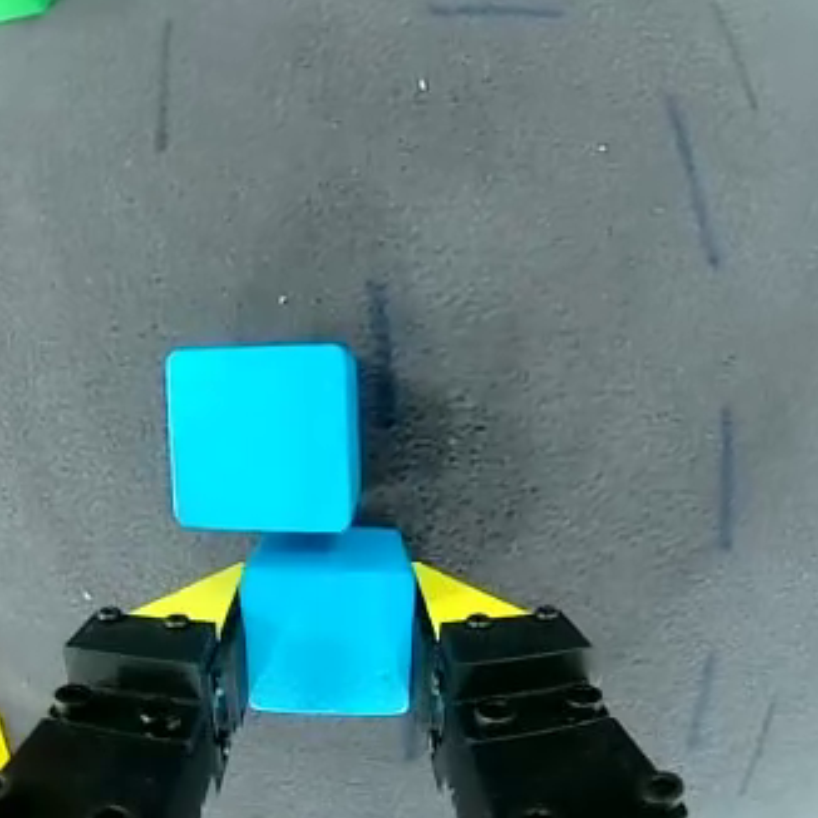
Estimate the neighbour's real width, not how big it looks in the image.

About 3.1 cm.

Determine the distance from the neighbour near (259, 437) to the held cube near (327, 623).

About 3.4 cm.

